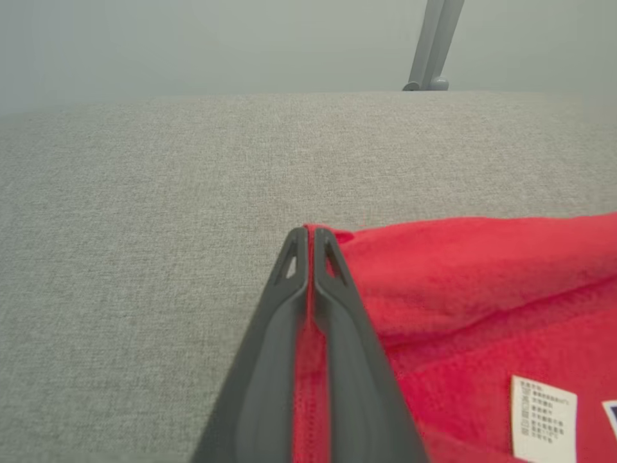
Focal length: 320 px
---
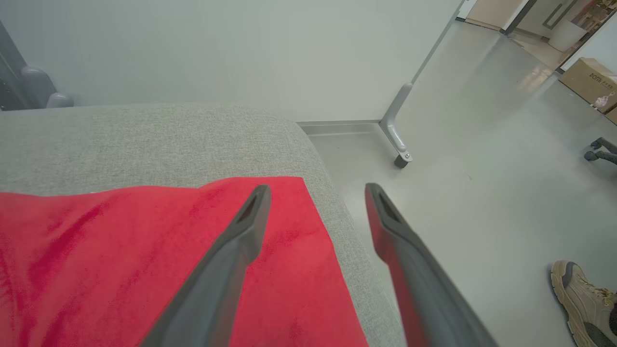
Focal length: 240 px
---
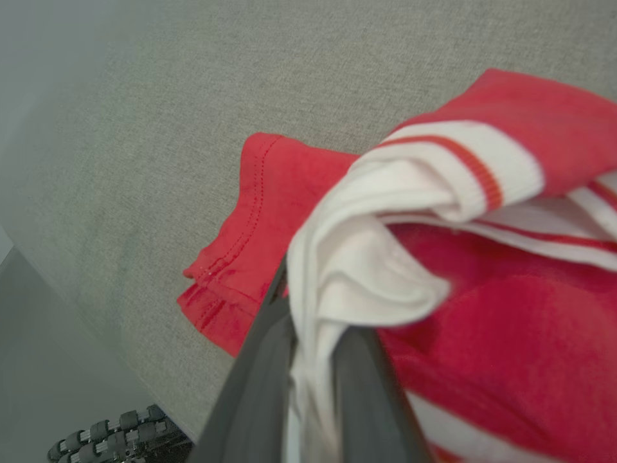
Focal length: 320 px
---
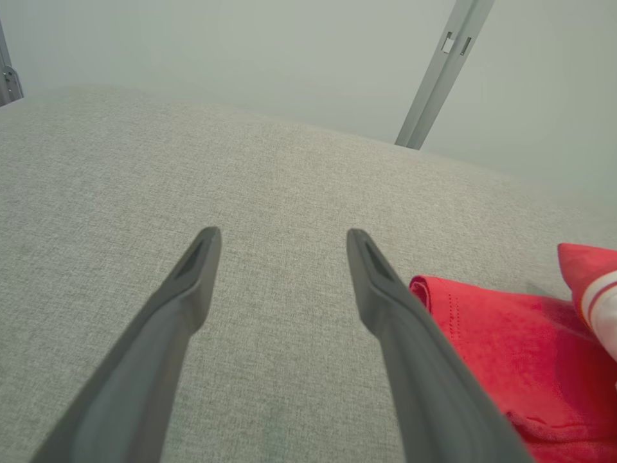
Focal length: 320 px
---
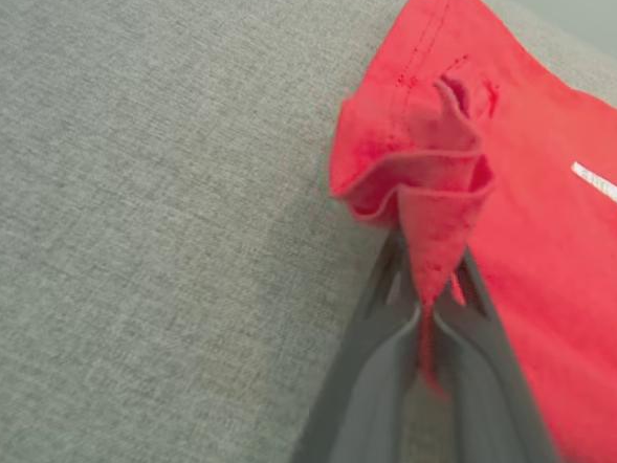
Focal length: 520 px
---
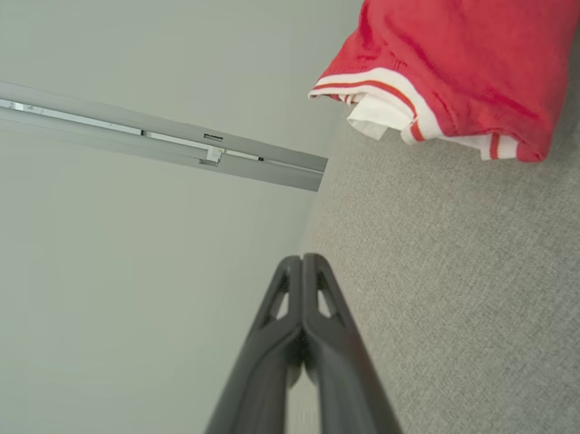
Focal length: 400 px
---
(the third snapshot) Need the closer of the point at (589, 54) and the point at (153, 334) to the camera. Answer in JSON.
{"answer": "point at (589, 54)"}
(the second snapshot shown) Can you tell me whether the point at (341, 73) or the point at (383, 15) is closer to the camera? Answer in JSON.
{"answer": "point at (383, 15)"}
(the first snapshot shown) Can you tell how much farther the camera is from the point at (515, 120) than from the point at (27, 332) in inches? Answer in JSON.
{"answer_in": 5.4}
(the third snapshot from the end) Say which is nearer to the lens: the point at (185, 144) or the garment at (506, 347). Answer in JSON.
{"answer": "garment at (506, 347)"}
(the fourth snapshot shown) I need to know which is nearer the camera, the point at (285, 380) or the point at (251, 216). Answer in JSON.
{"answer": "point at (285, 380)"}
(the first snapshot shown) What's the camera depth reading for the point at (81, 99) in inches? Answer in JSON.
{"answer_in": 22.9}
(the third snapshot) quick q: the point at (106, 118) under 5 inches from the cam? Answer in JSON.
{"answer": false}
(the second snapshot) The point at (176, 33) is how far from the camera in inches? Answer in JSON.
{"answer_in": 19.3}
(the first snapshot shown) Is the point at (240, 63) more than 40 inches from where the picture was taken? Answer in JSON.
{"answer": false}
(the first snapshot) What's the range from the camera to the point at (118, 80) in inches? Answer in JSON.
{"answer_in": 22.3}
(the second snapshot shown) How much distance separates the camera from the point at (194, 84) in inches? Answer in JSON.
{"answer_in": 23.3}
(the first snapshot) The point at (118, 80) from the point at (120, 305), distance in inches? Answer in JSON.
{"answer_in": 23.0}
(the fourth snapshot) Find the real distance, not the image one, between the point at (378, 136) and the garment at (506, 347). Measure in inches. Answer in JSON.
{"answer_in": 25.8}
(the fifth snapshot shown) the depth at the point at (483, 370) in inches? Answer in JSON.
{"answer_in": 2.7}
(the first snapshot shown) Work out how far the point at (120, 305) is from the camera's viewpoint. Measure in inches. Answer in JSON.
{"answer_in": 6.2}
